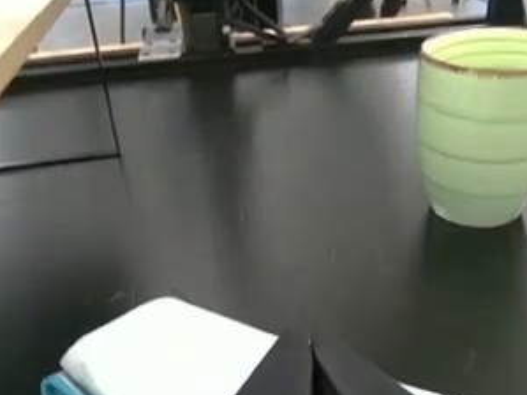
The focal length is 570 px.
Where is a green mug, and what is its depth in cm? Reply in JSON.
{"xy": [501, 124], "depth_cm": 30.9}
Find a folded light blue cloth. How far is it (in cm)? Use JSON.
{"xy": [164, 371], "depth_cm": 25.9}
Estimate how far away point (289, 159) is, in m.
0.461
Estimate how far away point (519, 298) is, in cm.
30.3
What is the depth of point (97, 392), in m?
0.245
